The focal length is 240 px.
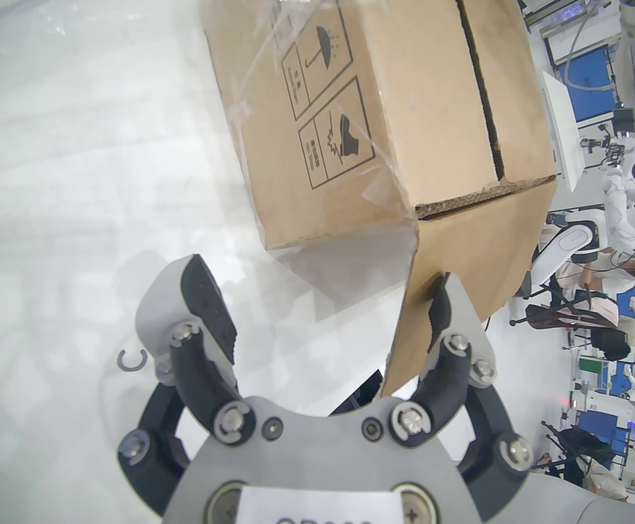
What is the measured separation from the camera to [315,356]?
256mm

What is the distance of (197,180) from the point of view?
19.6cm

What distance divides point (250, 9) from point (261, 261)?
180 millimetres

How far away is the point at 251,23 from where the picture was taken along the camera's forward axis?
0.139m

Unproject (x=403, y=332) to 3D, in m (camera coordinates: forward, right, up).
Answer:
(0.126, 0.042, -0.037)

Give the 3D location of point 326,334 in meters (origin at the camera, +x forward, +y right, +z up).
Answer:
(0.265, 0.003, -0.081)

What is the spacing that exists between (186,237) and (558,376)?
15.658 feet

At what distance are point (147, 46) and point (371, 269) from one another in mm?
304

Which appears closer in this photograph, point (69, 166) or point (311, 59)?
point (311, 59)

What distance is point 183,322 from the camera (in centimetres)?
7.9

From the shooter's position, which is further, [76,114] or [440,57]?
[76,114]

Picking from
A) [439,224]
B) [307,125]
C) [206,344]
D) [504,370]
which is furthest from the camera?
[504,370]

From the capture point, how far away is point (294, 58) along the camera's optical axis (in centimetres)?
11.9

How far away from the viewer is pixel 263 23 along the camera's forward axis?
0.129 metres

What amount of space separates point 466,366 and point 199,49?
296 millimetres

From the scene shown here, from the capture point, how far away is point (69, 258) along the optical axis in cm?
15.0

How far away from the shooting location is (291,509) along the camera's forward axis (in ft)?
0.152
